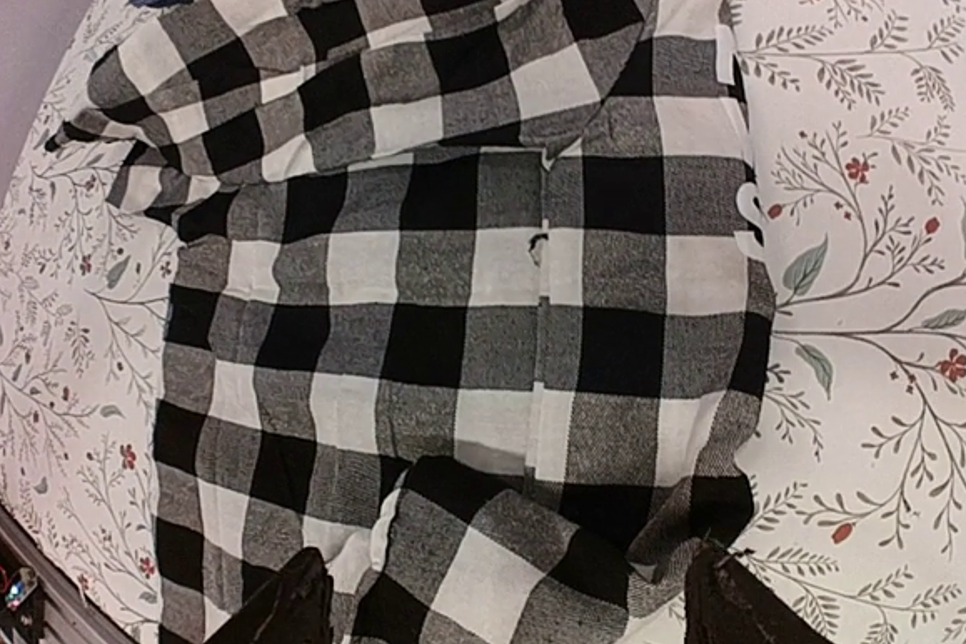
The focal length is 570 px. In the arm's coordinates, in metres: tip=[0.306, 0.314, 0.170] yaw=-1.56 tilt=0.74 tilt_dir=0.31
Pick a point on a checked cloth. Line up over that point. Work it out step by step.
Checked cloth: pixel (436, 127)
Spot straight below the gripper: (596, 489)
Gap right in the picture ≈ -0.071 m
Gap up in the picture ≈ 0.179 m
Picture right, in the arm's axes = (cos(yaw), sin(yaw)) = (cos(-1.56), sin(-1.56)) = (0.011, -1.000)
Picture up, in the arm's axes = (-sin(yaw), cos(yaw)) = (1.000, 0.011)
Move = gap right * picture right + gap up * picture up = -0.071 * (0.011, -1.000) + 0.179 * (1.000, 0.011) = (0.178, 0.073) m
New position = tip + move = (0.306, 0.314) + (0.178, 0.073) = (0.484, 0.387) m
Length of the move = sqrt(0.178^2 + 0.073^2) = 0.192 m
Lined up to begin with (within 0.02 m)? 0.192 >= 0.02, so no
